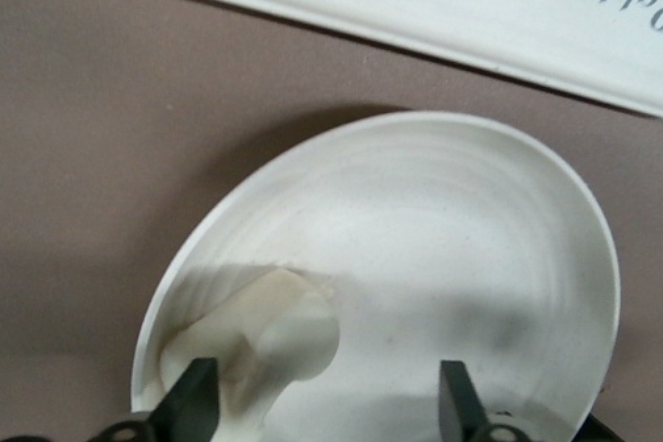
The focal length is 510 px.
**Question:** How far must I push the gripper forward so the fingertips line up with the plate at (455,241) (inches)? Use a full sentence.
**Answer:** Along where the gripper points, the separation between its tips and the plate at (455,241) is 1.8 in.

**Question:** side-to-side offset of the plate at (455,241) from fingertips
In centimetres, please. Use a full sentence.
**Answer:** The horizontal offset in the image from the tool tip to the plate at (455,241) is 4.9 cm to the right.

